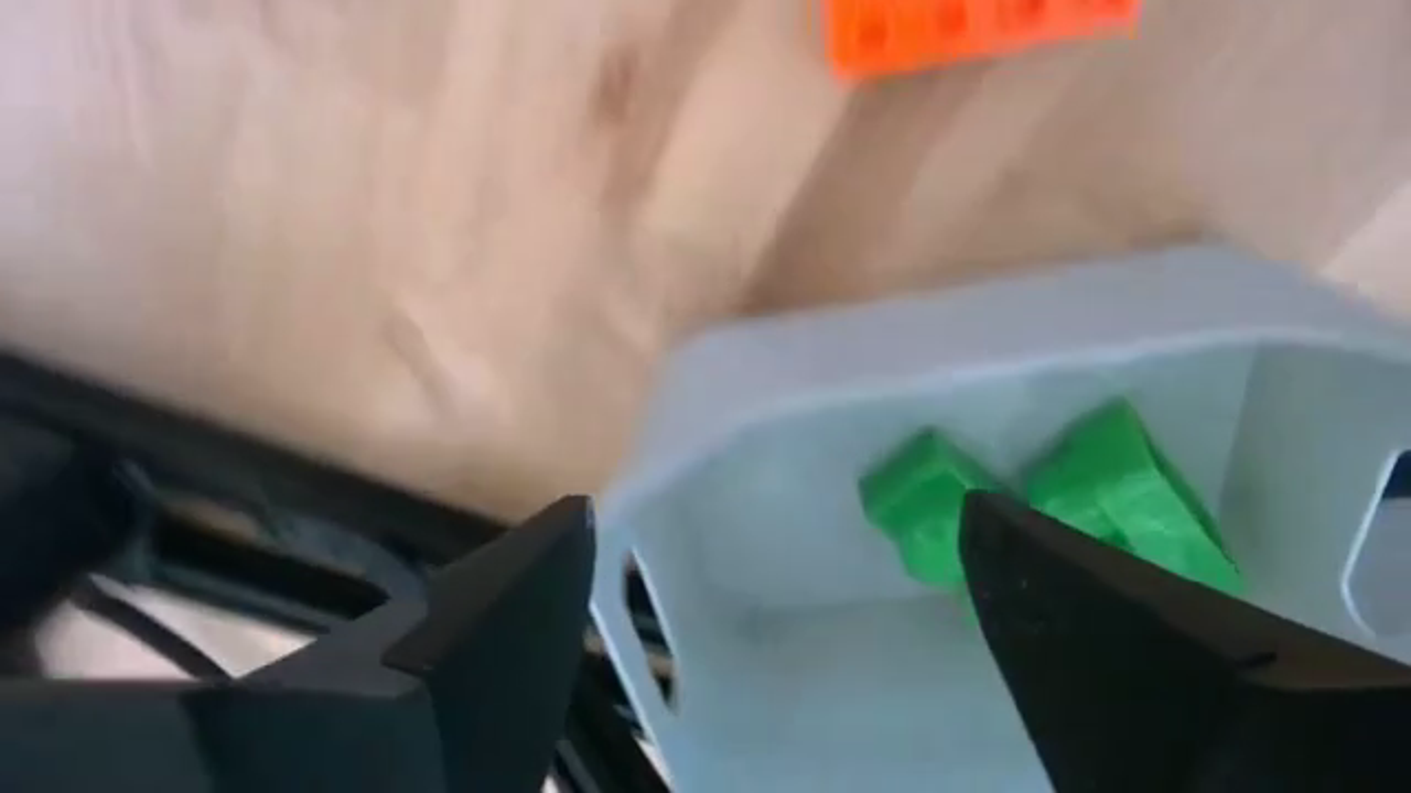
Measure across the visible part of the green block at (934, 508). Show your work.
Physical size ~ 3.7 cm
Edge pixels: (897, 546), (978, 465)
Size in pixels = sqrt((978 - 897)**2 + (546 - 465)**2) = 115 px
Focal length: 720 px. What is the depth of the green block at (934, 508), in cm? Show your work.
Distance from the camera = focal length * physical size / size in pixels = 720 * 3.7 / 115 = 23.2 cm
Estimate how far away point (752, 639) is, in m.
0.252
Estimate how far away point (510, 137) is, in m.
0.186
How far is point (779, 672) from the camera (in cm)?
24.1
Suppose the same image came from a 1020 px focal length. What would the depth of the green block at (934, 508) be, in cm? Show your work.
Distance from the camera = focal length * physical size / size in pixels = 1020 * 3.7 / 115 = 32.8 cm
